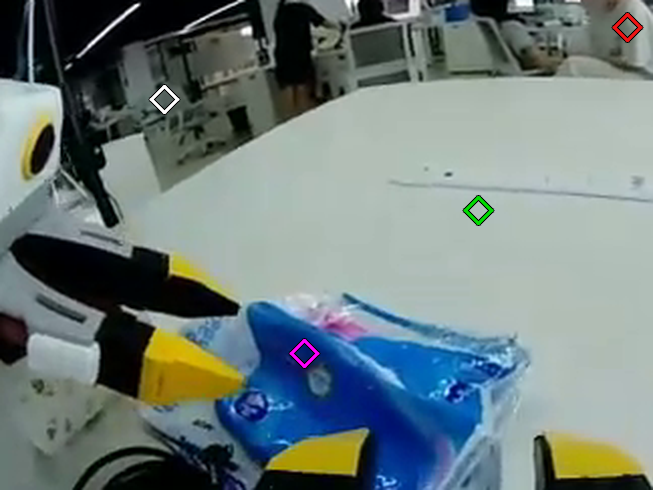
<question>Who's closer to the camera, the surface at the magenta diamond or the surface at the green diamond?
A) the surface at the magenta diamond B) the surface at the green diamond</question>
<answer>A) the surface at the magenta diamond</answer>
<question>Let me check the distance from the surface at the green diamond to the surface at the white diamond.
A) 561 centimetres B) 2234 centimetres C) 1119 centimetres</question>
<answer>A) 561 centimetres</answer>
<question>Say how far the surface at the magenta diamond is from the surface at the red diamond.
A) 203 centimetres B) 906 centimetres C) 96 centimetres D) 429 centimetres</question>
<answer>A) 203 centimetres</answer>
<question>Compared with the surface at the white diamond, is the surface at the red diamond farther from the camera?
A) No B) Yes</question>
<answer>A) No</answer>
